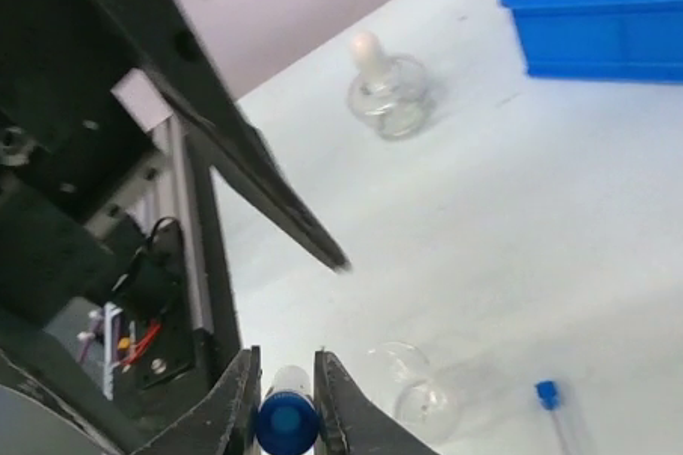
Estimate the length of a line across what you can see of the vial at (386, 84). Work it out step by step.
Real size ≈ 6.9 cm
Endpoints: (365, 121), (404, 56)
Size in the image = √((404 - 365)² + (121 - 56)²) = 76 px
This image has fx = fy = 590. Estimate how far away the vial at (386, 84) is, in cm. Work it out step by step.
Depth = focal length · real size / size in the image = 590 · 6.9 / 76 = 53.6 cm
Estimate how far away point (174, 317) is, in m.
0.61
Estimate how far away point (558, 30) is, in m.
0.47
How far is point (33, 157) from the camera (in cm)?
20.0
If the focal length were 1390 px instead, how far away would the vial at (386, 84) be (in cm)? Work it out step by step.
Depth = focal length · real size / size in the image = 1390 · 6.9 / 76 = 126.2 cm
